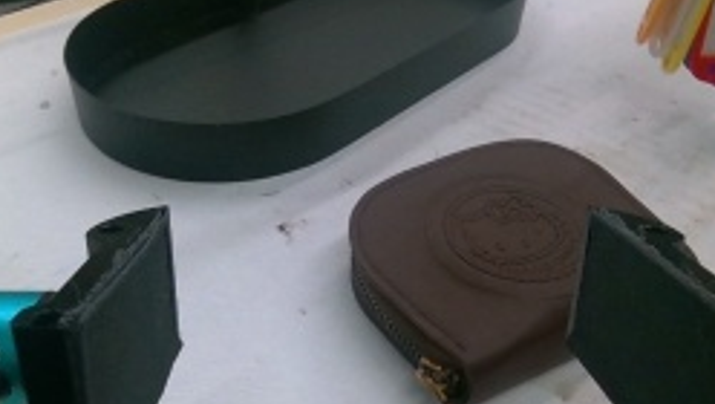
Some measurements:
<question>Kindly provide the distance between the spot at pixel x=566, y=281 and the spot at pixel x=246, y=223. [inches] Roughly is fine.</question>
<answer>I'd say 5 inches.</answer>
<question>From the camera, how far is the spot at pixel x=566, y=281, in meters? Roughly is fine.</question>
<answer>Roughly 0.20 meters.</answer>
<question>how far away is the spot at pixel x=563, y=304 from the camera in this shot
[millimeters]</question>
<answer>Estimated at 194 millimeters.</answer>
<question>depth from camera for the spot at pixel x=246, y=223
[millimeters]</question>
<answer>The spot at pixel x=246, y=223 sits about 253 millimeters away.</answer>
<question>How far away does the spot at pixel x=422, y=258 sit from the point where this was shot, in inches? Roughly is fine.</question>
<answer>Close to 8 inches.</answer>
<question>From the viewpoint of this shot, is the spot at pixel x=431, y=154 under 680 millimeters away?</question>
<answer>Yes</answer>
